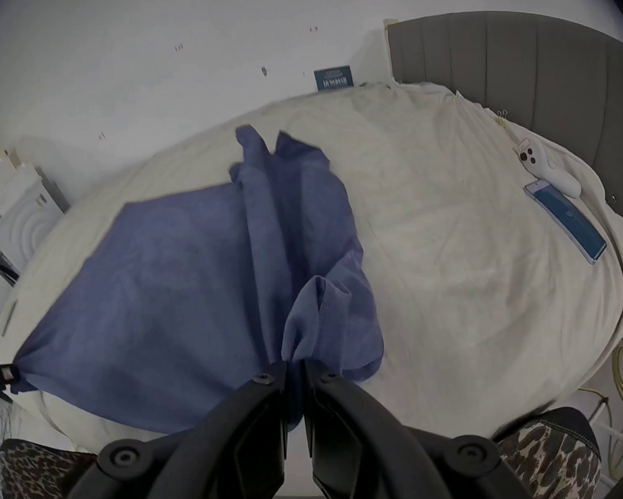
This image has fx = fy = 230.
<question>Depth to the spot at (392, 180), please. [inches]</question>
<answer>around 11.7 in</answer>
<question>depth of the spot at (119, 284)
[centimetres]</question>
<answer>around 25.8 cm</answer>
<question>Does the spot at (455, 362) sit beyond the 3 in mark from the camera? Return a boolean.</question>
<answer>true</answer>
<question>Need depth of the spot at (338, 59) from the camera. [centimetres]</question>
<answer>around 86.4 cm</answer>
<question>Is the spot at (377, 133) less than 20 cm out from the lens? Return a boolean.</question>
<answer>false</answer>
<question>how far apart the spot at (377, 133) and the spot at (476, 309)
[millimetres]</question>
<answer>around 360 mm</answer>
